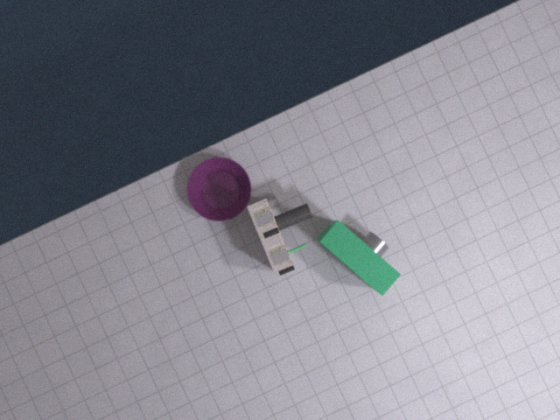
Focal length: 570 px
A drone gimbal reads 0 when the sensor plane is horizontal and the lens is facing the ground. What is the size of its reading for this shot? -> 1°.
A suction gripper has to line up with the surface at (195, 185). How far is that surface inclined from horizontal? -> 53°.
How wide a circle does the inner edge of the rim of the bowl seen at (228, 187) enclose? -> 0.094 m.
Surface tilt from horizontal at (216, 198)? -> 0°.
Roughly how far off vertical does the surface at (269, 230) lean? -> 90°.
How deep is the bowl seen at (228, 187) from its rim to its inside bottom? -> 0.025 m.
